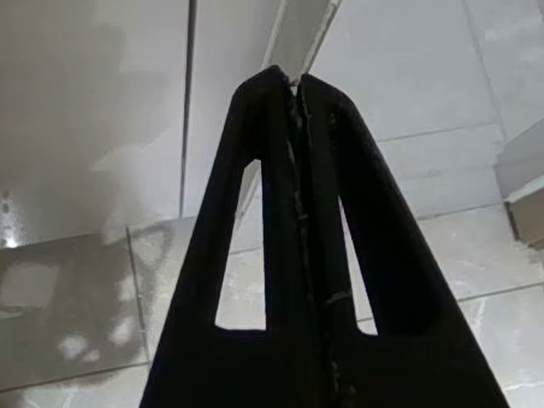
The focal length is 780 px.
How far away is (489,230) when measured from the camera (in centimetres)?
117.2

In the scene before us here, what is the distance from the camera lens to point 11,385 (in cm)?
100.6

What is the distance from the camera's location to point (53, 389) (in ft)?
3.330

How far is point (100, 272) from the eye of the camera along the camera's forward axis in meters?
1.042

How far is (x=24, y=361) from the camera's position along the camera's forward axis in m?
1.013

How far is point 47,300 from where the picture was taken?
1027mm

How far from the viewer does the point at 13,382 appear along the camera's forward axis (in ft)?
3.305

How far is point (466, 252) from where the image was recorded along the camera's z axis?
116.2 cm

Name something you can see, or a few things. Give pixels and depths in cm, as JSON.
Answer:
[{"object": "tiled floor", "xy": [23, 320], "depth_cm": 101.8}]
